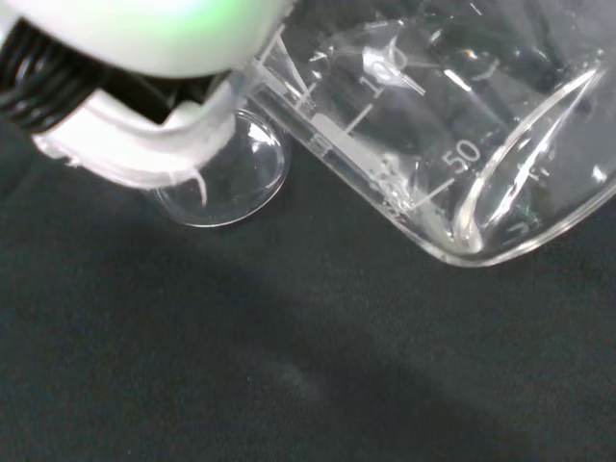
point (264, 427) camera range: 20 centimeters
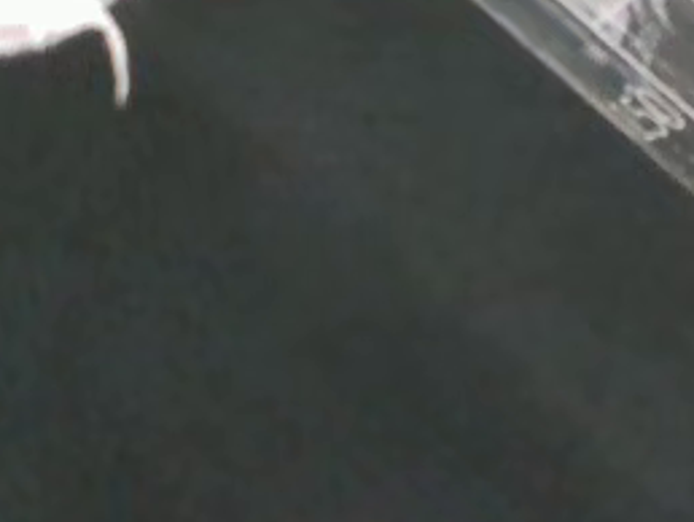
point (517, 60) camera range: 28 centimeters
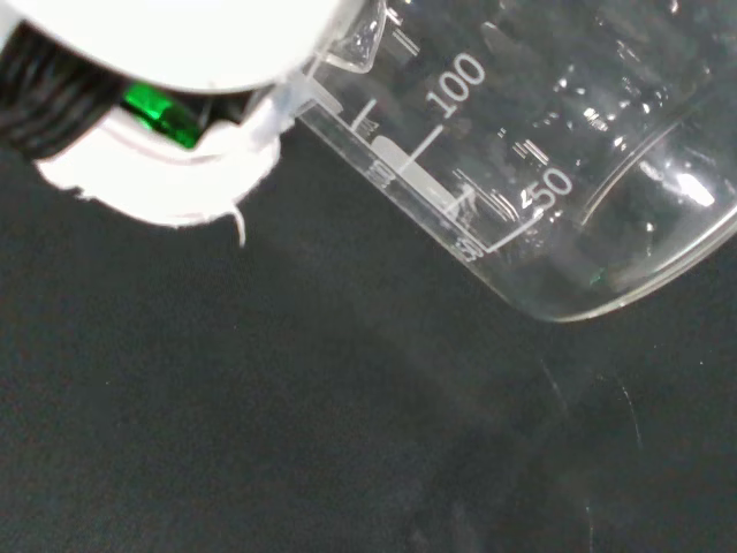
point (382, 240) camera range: 27 centimeters
